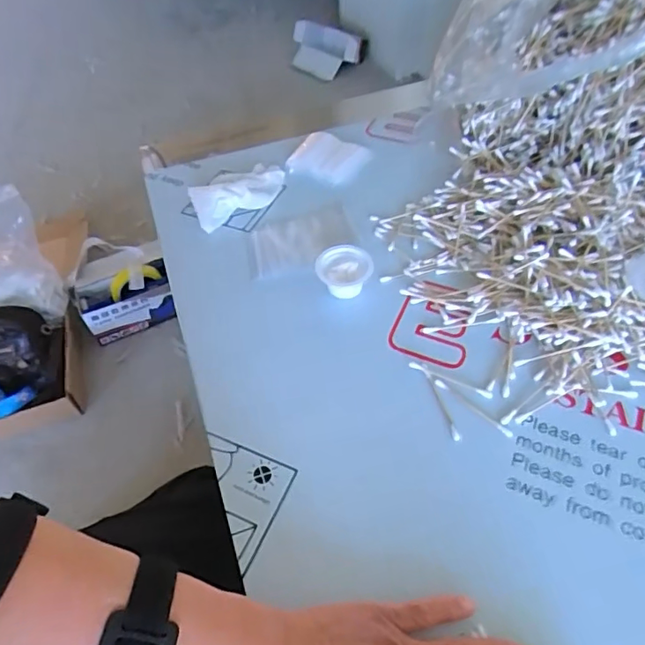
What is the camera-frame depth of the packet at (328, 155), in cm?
63.4
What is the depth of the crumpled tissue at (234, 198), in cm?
59.0
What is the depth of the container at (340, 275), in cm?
50.2
